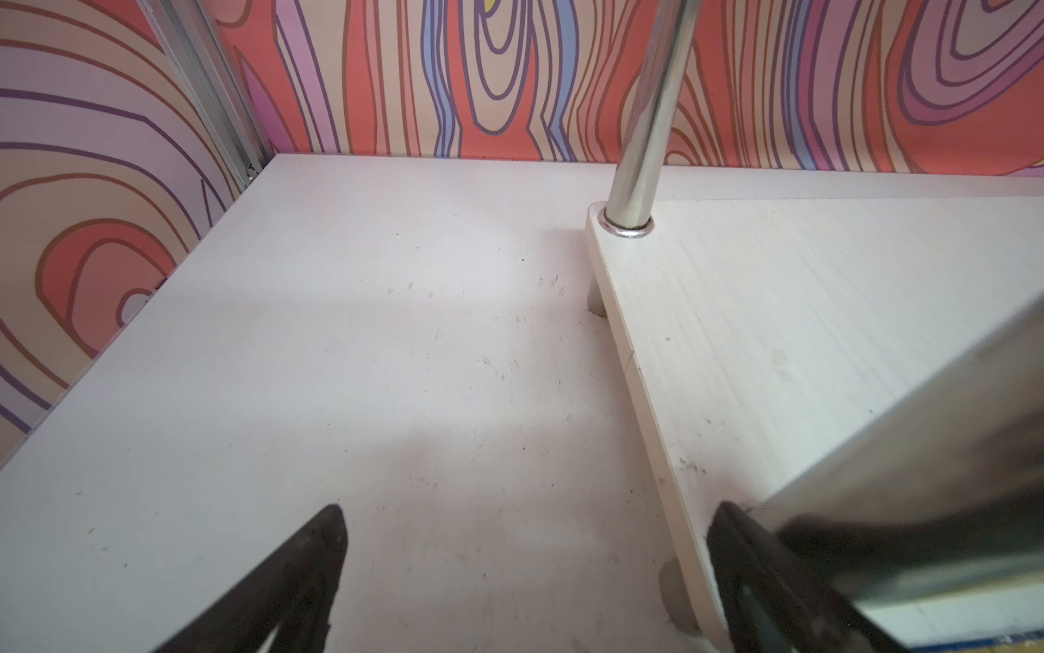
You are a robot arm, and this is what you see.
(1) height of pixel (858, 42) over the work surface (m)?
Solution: 0.099
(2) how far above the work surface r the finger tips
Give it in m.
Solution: 0.080
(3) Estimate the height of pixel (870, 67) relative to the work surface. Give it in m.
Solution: 0.080
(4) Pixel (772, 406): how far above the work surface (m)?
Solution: 0.063
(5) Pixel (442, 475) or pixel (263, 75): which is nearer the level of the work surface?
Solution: pixel (442, 475)
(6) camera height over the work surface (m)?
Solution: 0.184
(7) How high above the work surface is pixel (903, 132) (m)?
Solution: 0.022
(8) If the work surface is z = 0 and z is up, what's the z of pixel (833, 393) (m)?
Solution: 0.062
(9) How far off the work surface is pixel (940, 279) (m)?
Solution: 0.062
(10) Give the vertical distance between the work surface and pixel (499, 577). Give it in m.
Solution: 0.000
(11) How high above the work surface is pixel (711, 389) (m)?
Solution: 0.063
